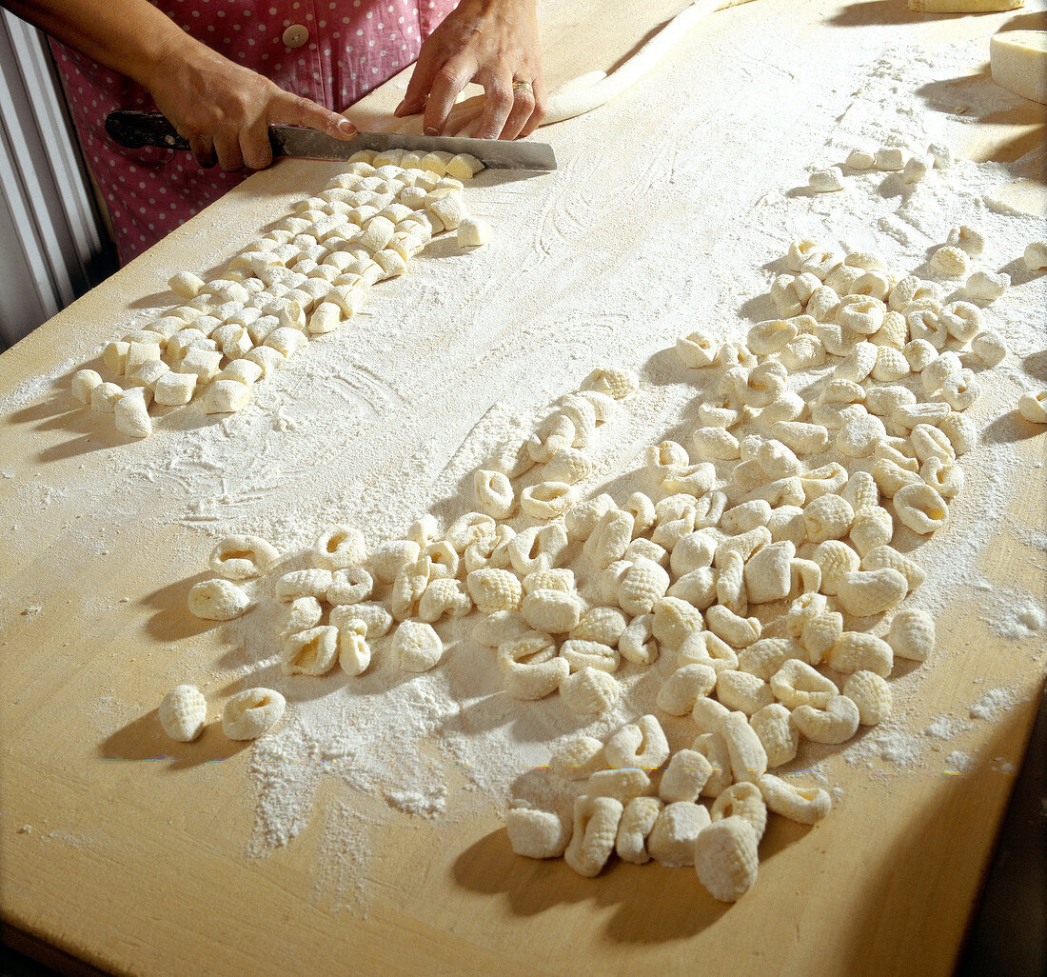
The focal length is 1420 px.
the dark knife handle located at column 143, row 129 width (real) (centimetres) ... 2.7
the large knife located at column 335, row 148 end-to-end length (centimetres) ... 33.3
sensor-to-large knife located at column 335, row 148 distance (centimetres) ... 105.1
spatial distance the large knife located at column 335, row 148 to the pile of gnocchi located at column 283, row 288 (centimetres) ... 17.6
